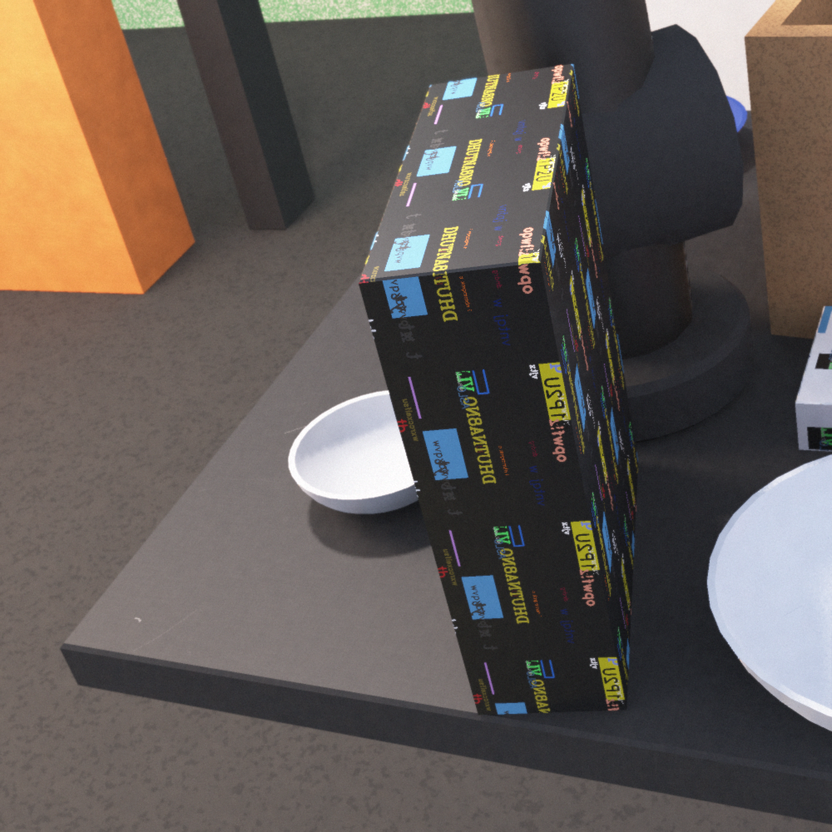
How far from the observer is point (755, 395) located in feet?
2.39

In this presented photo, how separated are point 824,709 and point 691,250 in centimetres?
42.4

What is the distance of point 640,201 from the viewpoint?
0.66 metres

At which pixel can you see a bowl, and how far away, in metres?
(354, 458), 0.751 metres

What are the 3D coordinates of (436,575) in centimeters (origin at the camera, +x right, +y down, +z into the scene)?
(1.0, 7.5, 66.7)

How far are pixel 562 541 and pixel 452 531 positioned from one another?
0.04 metres

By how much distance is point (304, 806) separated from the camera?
5.420 feet

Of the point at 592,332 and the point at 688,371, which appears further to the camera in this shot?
the point at 688,371

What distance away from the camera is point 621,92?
2.127 ft

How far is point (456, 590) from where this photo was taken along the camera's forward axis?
548 mm

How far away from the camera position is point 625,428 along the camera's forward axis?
0.66m

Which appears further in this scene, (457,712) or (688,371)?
(688,371)

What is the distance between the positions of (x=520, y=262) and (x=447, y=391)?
58mm

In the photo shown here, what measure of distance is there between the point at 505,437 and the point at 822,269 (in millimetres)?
302

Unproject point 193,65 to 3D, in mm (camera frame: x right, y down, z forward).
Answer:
(-619, -975, 3930)

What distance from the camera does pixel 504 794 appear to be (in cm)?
160.3

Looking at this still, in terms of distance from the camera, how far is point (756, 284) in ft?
2.67

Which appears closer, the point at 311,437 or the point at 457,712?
the point at 457,712
